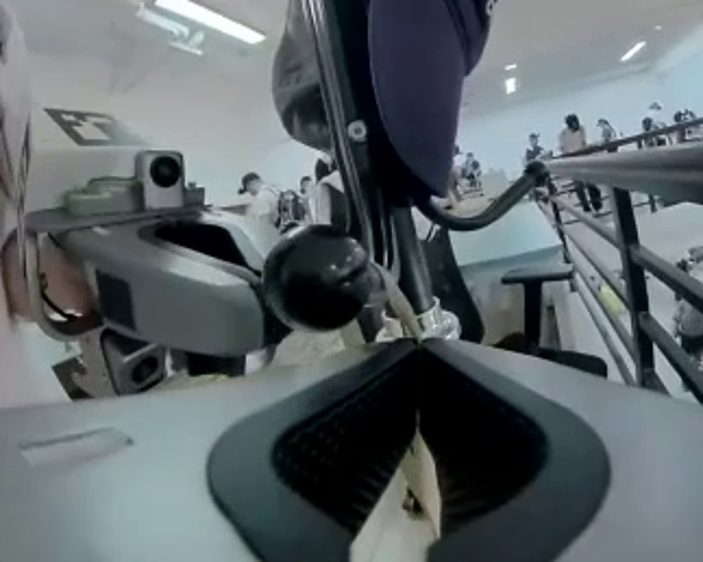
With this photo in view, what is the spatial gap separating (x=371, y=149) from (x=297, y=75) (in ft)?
0.40

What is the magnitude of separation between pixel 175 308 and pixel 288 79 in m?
0.20

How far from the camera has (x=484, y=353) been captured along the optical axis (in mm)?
97

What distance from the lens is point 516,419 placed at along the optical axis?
70mm

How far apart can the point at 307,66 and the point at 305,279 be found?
0.19 meters

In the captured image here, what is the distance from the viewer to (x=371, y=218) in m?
0.17

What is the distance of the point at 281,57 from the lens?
23.6 cm

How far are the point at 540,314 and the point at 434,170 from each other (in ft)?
3.33

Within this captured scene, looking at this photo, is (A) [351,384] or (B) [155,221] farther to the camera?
(B) [155,221]

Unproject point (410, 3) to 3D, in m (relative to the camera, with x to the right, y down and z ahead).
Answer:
(0.020, -0.115, 0.104)

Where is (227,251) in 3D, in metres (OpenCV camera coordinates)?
(-0.058, -0.012, 0.156)

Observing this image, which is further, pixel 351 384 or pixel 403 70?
pixel 403 70

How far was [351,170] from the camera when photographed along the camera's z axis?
16.5 centimetres

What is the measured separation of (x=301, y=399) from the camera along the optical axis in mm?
80

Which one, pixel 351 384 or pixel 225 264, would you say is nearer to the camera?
pixel 351 384

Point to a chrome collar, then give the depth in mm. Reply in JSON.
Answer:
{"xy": [432, 323], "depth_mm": 195}

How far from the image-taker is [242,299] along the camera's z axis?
0.11 metres

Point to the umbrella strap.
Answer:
(390, 558)

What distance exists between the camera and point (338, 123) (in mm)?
161
